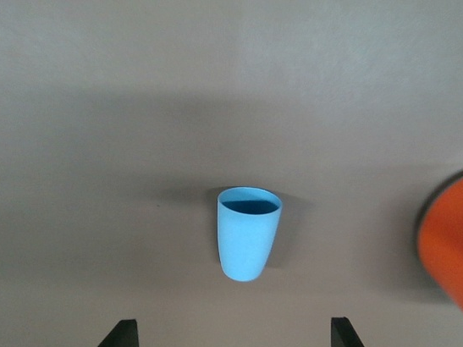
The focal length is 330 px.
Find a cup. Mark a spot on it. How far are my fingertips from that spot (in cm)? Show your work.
Where the fingertips would meet: pixel (235, 323), depth ≈ 16.4 cm
Cup: pixel (248, 233), depth ≈ 38.3 cm
Forward = object depth - fingertip depth = 38.3 - 16.4 = 21.9 cm
Right of the fingertips ≈ 0.1 cm
Down from the fingertips ≈ -2.6 cm
Total distance = sqrt(forward^2 + right^2 + down^2) = sqrt(21.9^2 + 0.1^2 + (-2.6)^2) = 22.1 cm
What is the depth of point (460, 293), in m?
0.34
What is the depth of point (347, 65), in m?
0.37
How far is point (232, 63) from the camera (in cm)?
37.4
